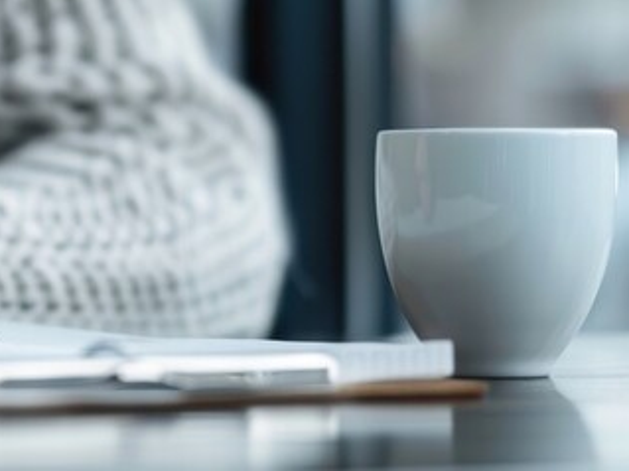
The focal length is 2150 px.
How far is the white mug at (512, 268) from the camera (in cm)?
77.5
